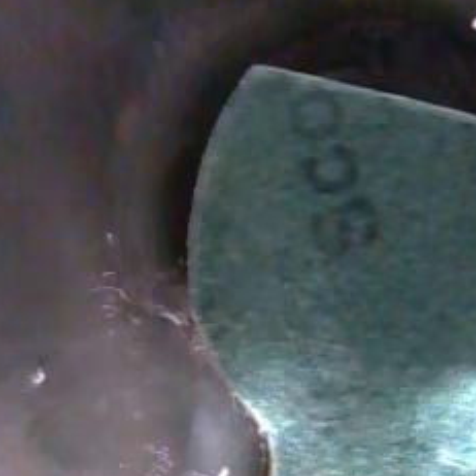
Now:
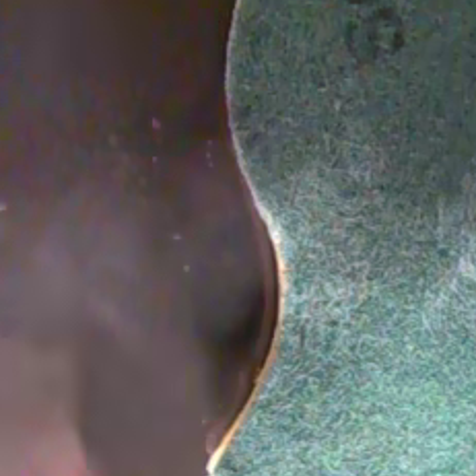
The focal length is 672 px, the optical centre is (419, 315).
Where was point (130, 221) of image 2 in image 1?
[92, 390]
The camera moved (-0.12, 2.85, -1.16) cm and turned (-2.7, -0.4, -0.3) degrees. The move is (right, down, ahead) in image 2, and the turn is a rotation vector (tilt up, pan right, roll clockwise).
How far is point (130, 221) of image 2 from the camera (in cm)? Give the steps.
Match in image 1: (92, 390)
Lens distortion: small
Corrected for the turn = (92, 390) rotated by (2.7, 0.4, 0.3) degrees = (99, 356)
Parallax in y = 356 - 221 = 135 px
Pixels from centre = 356 - 315 = 41 px
Depth = (focal length * move down - pixels from centre * move ahead) / parallax = (672 * 2.85 - 41 * (-1.16)) / 135 = (1915.2 - (-47.56)) / 135 = 1962.76 / 135 = 14.5 cm
